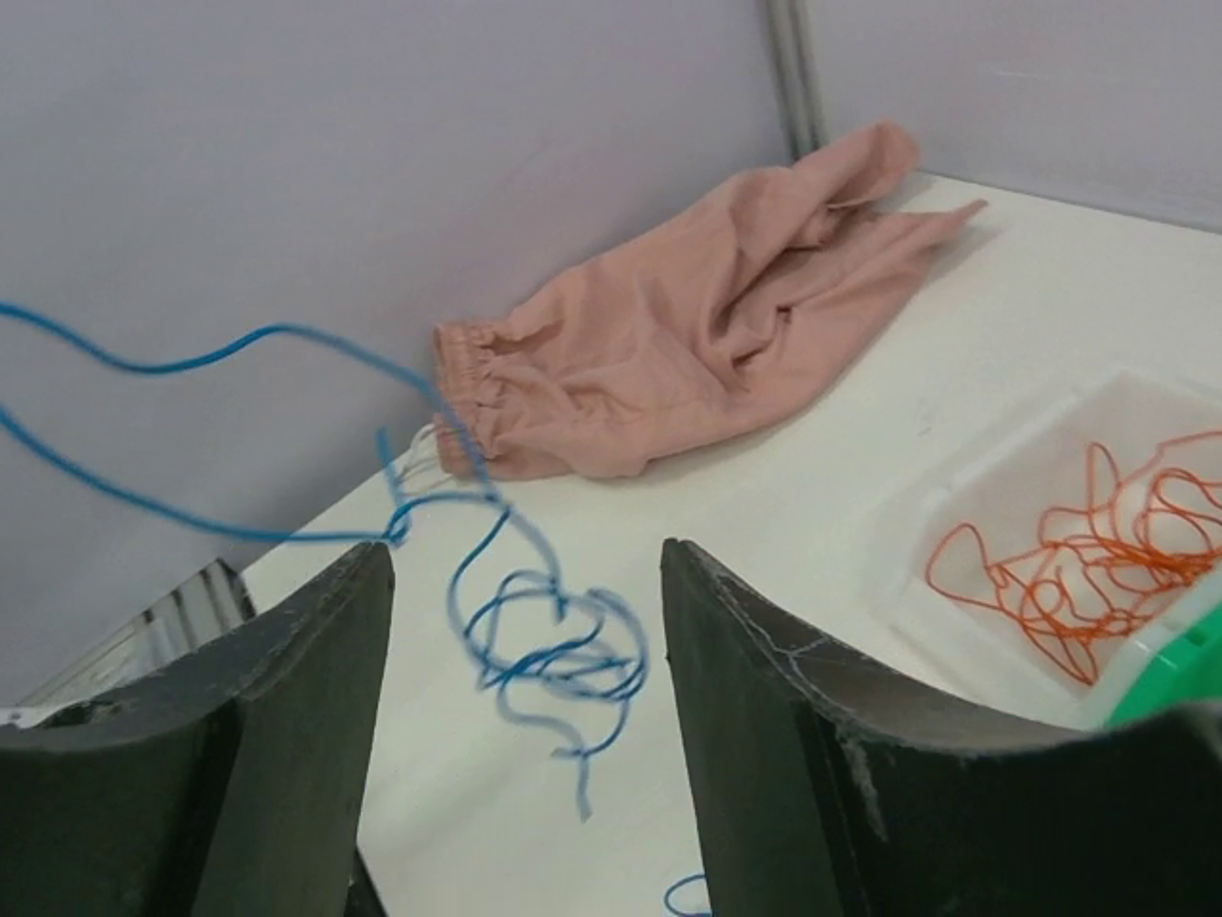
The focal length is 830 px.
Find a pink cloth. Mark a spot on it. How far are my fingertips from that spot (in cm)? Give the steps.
Where the fingertips would meet: at (521, 554), depth ≈ 15.0 cm
Pink cloth: at (684, 339), depth ≈ 63.6 cm
Forward = object depth - fingertip depth = 63.6 - 15.0 = 48.6 cm
Right of the fingertips ≈ 12.0 cm
Down from the fingertips ≈ -11.1 cm
Distance = √(forward² + right² + down²) = √(48.6² + 12.0² + (-11.1)²) = 51.3 cm
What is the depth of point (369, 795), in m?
0.513
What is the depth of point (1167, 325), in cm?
52.7
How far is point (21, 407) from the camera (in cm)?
61.2
